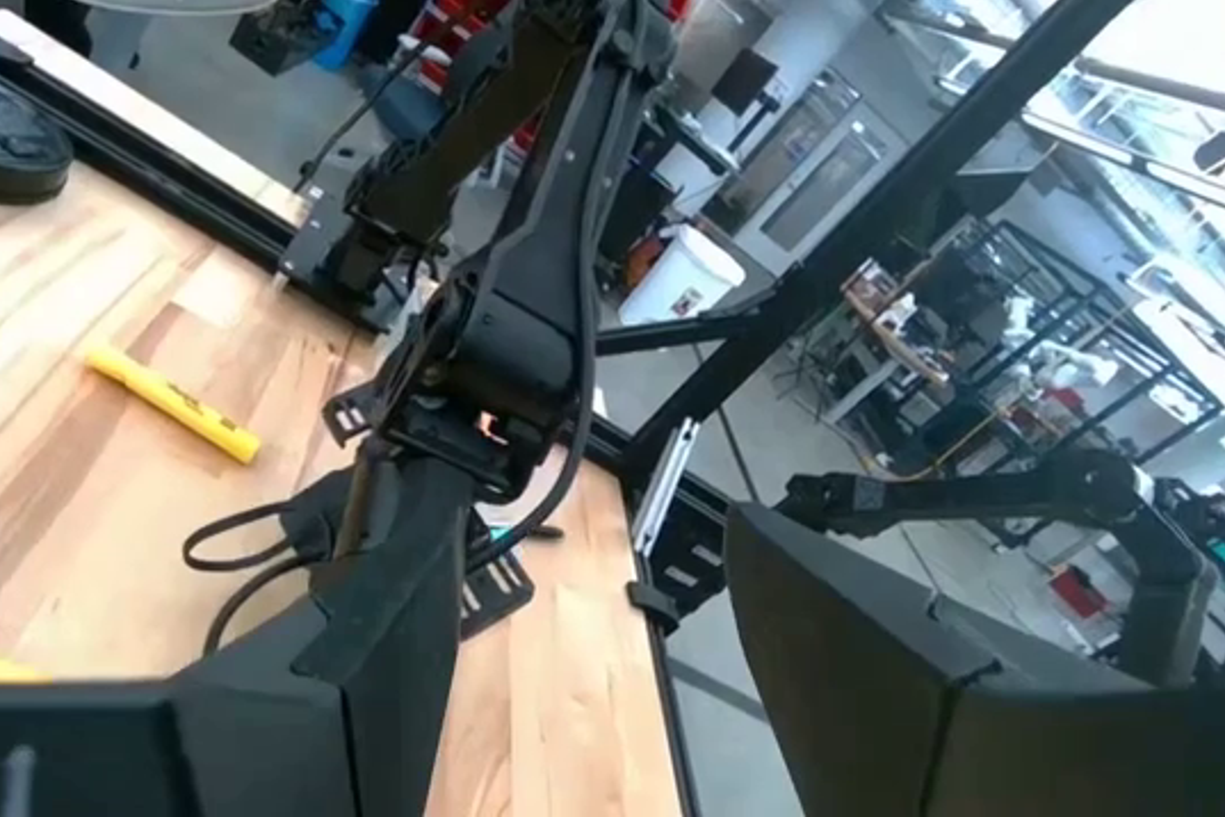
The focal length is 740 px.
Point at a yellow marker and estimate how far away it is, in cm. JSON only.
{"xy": [108, 361], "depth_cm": 46.7}
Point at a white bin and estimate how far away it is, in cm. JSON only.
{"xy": [696, 272], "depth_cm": 396.2}
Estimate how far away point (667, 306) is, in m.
4.057
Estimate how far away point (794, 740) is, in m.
0.085
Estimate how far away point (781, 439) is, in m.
4.464
